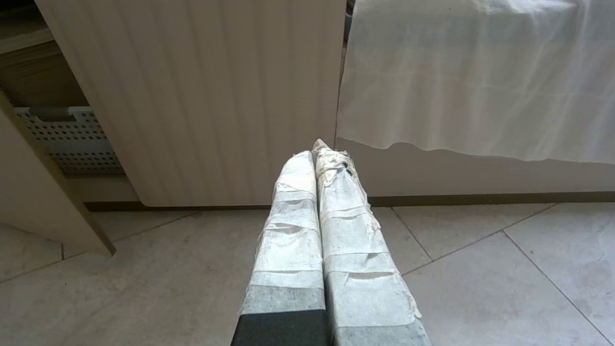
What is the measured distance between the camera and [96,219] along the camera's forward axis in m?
0.869

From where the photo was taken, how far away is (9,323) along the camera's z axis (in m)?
0.704

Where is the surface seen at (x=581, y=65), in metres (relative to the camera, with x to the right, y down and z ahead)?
(0.419, -0.165, 0.611)

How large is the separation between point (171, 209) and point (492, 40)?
727 mm

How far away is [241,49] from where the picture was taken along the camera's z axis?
1.825 ft

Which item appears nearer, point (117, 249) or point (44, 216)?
point (44, 216)

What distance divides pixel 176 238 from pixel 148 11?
0.501 m

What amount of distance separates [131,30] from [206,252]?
18.68 inches

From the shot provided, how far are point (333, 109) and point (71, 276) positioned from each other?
2.129ft

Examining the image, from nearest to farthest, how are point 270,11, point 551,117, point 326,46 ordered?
point 270,11 → point 326,46 → point 551,117

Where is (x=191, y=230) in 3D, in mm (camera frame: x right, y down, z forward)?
(-265, 131, 850)

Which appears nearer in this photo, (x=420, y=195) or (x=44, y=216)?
(x=44, y=216)

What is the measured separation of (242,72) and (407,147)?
34.6cm

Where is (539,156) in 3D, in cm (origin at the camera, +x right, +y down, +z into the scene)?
(44.0, -3.1, 75.0)

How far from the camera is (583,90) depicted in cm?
64.3

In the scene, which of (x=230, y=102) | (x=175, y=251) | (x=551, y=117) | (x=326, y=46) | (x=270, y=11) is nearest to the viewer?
(x=270, y=11)

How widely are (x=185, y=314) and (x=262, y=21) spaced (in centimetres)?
55.4

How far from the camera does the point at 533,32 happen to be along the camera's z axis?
569 mm

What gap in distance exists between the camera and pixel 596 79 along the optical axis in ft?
2.067

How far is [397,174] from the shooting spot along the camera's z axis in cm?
80.9

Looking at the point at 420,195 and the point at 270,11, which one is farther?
the point at 420,195

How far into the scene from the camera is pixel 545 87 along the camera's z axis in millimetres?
634

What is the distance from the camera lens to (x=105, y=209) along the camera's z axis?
0.880m
